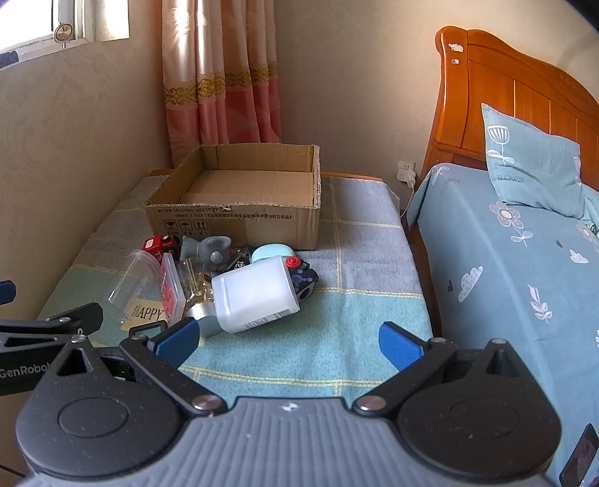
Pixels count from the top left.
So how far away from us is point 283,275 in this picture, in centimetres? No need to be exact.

It's 29 centimetres away.

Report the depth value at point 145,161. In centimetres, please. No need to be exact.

About 60 centimetres.

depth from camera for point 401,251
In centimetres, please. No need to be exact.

Approximately 41 centimetres.

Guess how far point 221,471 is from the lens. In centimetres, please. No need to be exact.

Somewhere near 4 centimetres.

